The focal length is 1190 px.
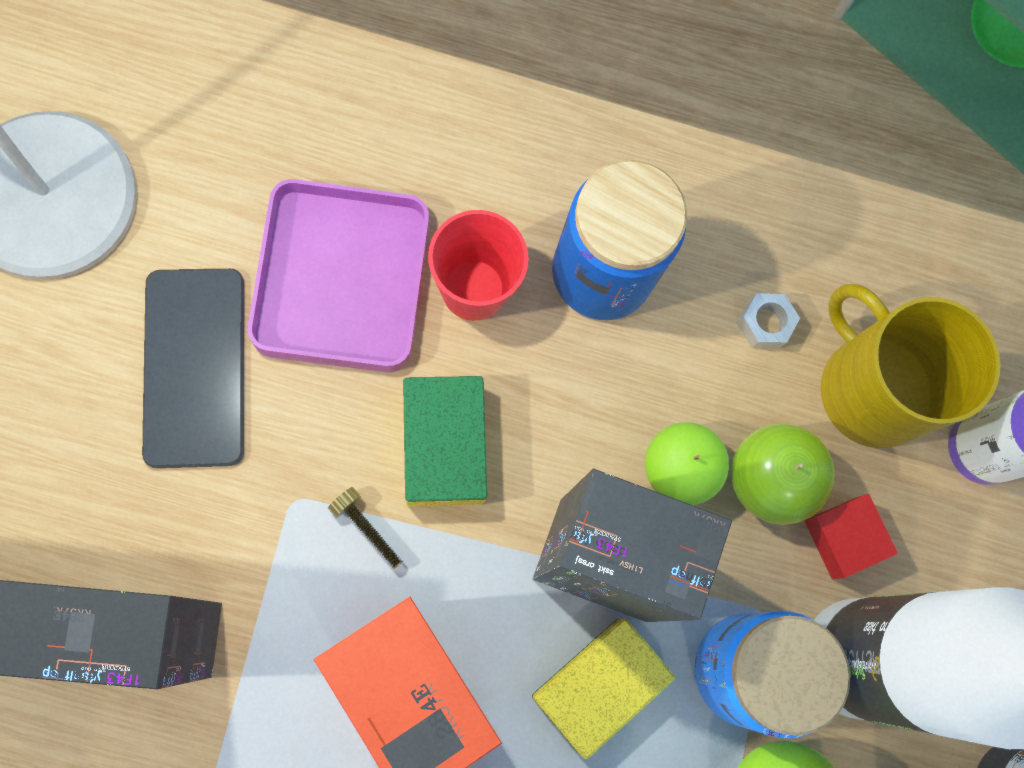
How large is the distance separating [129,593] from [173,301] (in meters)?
0.282

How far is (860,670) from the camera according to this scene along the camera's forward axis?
77.1 cm

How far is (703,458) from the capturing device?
85.7 centimetres

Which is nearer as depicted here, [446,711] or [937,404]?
[446,711]

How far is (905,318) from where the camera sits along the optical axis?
0.878 metres

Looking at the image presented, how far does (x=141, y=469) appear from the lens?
2.895 feet

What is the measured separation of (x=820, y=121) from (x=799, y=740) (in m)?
1.256

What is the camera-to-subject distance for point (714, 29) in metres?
1.916

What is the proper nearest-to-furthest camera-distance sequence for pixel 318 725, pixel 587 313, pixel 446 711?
pixel 446 711, pixel 318 725, pixel 587 313

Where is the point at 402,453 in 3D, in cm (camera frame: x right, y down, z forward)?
(-8.2, 5.2, 89.9)

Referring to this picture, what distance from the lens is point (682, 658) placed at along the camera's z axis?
882mm

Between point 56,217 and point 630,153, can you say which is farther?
point 630,153

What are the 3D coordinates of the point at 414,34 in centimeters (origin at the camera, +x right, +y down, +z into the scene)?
(-15.3, -54.9, 187.7)

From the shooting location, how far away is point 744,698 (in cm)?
76.7

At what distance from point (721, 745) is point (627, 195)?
1.324 feet

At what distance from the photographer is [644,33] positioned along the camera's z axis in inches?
75.03

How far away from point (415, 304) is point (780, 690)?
1.241 ft
